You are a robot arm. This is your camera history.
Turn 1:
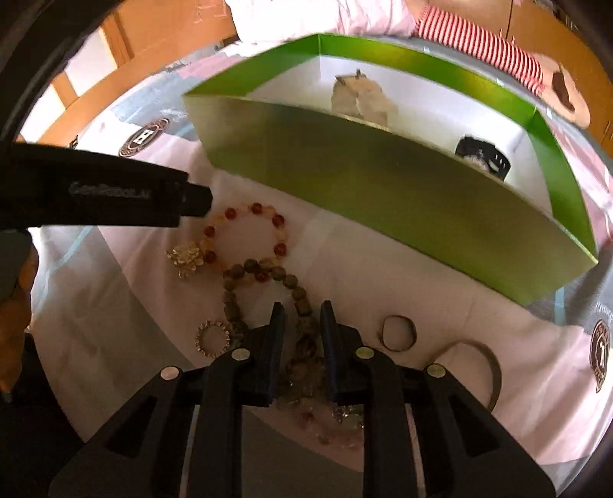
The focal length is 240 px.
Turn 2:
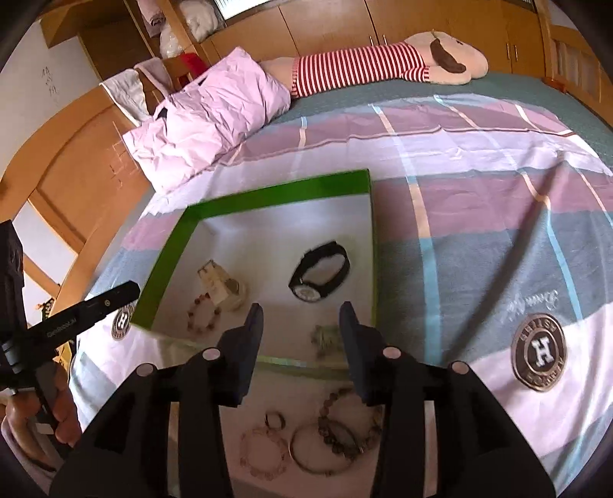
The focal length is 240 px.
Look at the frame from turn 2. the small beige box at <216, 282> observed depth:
0.235 meters
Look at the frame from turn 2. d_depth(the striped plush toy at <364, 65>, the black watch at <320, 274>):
0.392 meters
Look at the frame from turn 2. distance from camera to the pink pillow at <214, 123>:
0.555 meters
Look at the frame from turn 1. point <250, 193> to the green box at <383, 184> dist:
0.095 meters
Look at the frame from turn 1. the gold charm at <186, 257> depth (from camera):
0.135 meters
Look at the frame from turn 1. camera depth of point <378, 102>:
0.125 meters
